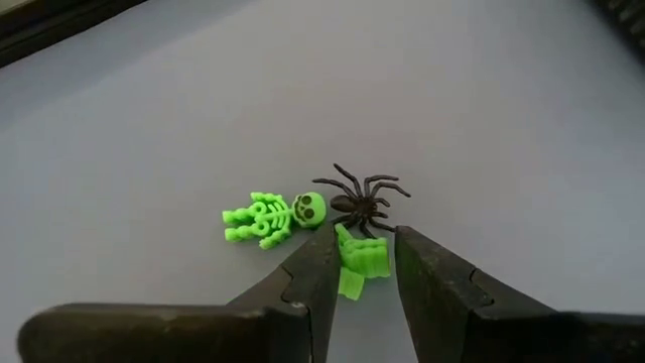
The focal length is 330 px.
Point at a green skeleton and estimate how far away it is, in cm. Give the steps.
Position in the image: (263, 220)
Endpoints: (224, 220), (324, 220)
Size in the image = 324 - 224 = 100 px
Physical size ≈ 3.3 cm
Distance from the camera = focal length × physical size / size in the image = 330 × 3.3 / 100 = 10.9 cm
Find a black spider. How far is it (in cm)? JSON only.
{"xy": [357, 203], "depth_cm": 10.9}
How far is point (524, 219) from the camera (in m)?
0.108
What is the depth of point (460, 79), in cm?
11.8
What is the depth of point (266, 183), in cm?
11.1
